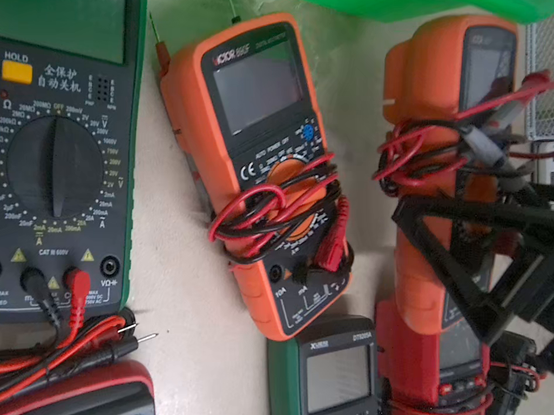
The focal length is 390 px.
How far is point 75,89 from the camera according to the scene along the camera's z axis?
0.539 ft

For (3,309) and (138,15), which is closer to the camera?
(3,309)

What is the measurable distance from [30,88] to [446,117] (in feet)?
0.732

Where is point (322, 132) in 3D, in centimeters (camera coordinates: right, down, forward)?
(2.3, -4.1, 25.1)

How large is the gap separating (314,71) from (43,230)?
220mm

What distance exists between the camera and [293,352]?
10.31 inches

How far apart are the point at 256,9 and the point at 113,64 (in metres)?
0.121

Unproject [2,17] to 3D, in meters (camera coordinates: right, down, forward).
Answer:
(-0.114, -0.076, 0.146)

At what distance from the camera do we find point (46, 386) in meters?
0.156

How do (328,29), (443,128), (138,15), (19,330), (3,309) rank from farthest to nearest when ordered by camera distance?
(328,29)
(443,128)
(138,15)
(19,330)
(3,309)

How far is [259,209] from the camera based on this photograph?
0.215 meters

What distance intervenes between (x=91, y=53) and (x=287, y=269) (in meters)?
0.152

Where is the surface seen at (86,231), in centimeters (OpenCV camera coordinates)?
(-8.8, 1.0, 16.8)

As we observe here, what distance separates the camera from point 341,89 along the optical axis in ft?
1.066

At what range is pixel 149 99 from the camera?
0.218m

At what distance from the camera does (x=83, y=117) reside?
167 mm

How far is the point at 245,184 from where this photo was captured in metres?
0.213

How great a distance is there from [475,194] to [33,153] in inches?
9.53

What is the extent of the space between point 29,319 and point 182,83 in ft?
0.428

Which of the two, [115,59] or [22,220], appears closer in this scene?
[22,220]

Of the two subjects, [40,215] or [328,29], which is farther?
[328,29]

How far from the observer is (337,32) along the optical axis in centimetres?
32.1

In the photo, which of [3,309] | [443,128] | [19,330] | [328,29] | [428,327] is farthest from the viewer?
[328,29]
